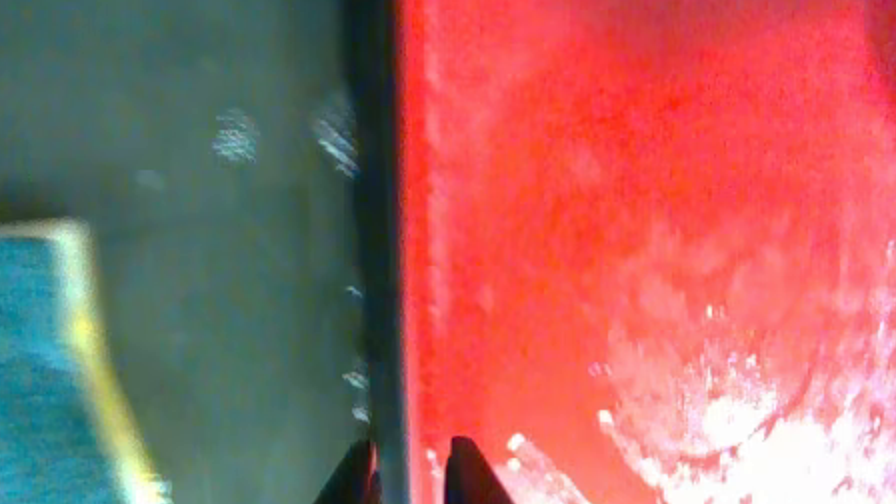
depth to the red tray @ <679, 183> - 0.24 m
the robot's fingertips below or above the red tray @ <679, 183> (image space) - Below
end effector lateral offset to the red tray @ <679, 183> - Right: 0.10 m
